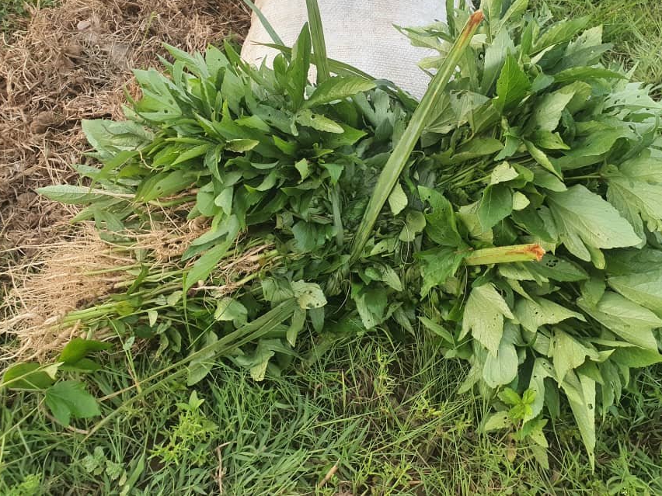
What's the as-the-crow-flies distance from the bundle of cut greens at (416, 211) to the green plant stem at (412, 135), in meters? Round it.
Roughly 0.13 meters.

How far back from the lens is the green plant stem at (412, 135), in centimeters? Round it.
It's roughly 85 centimeters from the lens.

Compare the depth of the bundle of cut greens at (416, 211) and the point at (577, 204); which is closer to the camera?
The closer one is the point at (577, 204).

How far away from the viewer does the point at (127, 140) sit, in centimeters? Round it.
Approximately 94 centimeters.

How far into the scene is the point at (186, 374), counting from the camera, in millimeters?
Depth: 976 millimeters.

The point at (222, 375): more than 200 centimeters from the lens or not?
no

